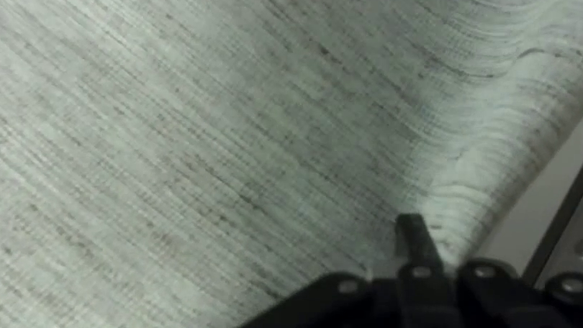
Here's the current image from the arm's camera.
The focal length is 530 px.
farther item, the point at (424, 290) vs the point at (413, 225):
the point at (413, 225)
the point at (540, 319) distance from viewpoint:
9.7 cm
distance camera to the point at (553, 296):
11.4 cm
the point at (427, 295) camera range:
11.4 cm
extra camera distance the point at (462, 231) compared to the point at (292, 314):
3.8 cm
distance from the point at (540, 319) to the point at (462, 231):
5.0 cm
Euclidean the point at (424, 290)–the point at (427, 295):
0.2 cm
